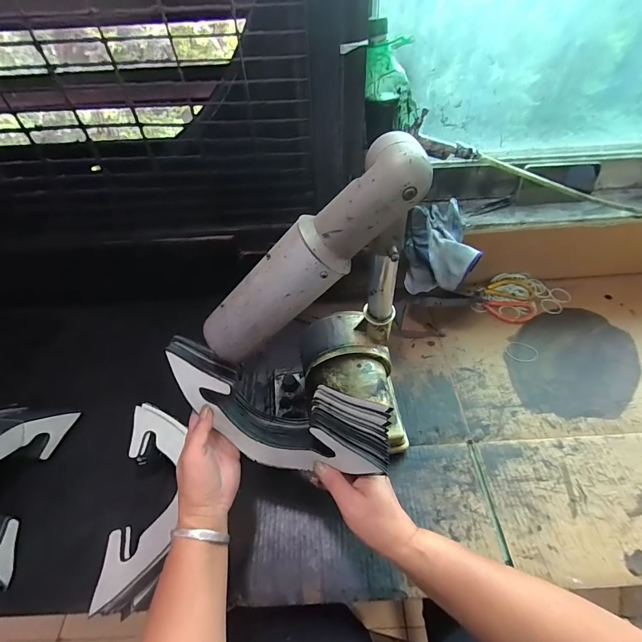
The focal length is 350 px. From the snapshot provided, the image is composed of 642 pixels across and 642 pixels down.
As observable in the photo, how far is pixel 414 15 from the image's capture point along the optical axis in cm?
54.4

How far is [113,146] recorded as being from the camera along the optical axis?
54.7 cm

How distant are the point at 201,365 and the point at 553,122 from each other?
810 millimetres

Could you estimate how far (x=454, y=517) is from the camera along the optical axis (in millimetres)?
510

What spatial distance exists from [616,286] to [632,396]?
27.1cm

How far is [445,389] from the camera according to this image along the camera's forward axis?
2.099ft

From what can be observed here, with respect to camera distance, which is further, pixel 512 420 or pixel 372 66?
pixel 512 420

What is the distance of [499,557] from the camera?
479 mm

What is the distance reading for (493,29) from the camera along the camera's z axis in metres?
0.572

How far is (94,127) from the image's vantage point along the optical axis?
1.722 ft

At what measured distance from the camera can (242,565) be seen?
1.577ft

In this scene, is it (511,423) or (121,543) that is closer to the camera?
(121,543)

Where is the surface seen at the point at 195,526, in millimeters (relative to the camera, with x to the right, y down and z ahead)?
(-131, 215, 362)

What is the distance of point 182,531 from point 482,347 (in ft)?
1.972

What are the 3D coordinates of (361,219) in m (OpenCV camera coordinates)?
(0.032, -0.081, 0.276)

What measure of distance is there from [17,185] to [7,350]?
0.346 metres

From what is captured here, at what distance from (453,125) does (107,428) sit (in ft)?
2.790

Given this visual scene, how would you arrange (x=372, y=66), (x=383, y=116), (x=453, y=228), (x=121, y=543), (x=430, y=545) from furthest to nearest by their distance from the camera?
1. (x=453, y=228)
2. (x=383, y=116)
3. (x=372, y=66)
4. (x=121, y=543)
5. (x=430, y=545)

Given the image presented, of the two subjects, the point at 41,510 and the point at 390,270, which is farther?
the point at 41,510

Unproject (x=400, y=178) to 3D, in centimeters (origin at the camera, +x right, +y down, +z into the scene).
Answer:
(5.9, -10.5, 25.6)

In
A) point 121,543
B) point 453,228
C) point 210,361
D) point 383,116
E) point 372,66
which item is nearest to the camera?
point 210,361

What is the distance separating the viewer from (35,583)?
498mm

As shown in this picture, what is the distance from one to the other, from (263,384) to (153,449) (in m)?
0.211
